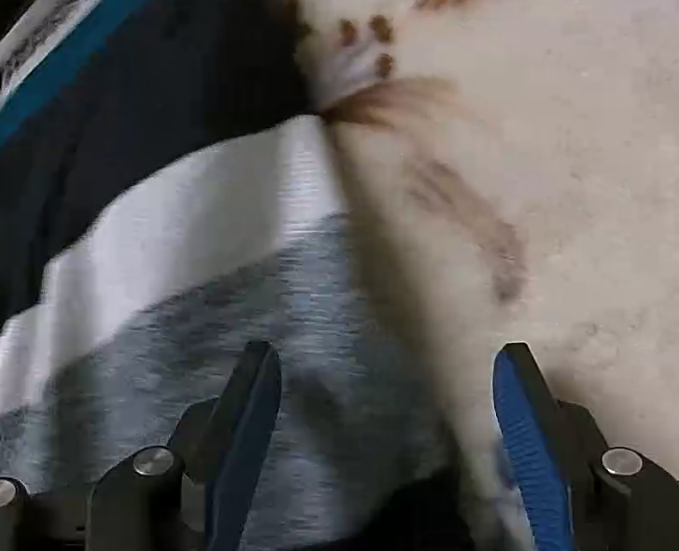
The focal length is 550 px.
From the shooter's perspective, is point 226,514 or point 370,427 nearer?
point 226,514

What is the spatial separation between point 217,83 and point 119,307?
0.235 ft

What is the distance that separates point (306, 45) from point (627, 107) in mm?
102

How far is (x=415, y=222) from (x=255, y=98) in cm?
5.9

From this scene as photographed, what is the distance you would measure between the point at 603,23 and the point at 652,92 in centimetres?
2.3

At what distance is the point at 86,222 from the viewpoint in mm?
161

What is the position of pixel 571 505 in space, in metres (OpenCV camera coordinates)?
(0.033, 0.035, 0.069)

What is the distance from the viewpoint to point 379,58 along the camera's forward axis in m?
0.151

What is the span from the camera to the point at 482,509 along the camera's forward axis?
0.148 metres

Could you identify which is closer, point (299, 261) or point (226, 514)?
point (226, 514)

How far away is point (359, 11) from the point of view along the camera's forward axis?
15.2cm

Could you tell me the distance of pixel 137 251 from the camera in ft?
0.488

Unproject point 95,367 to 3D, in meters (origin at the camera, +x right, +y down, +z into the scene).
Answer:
(-0.074, 0.029, 0.150)

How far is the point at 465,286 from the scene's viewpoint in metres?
0.145

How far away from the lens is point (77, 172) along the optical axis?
0.542 ft

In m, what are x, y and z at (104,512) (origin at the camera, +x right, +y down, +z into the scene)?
(-0.034, 0.035, 0.067)

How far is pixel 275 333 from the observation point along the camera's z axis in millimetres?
138

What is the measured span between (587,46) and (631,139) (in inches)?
1.08

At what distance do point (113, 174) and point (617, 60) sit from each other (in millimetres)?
151

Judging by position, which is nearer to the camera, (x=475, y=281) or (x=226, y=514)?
(x=226, y=514)

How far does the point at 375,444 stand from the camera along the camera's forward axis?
0.453 feet
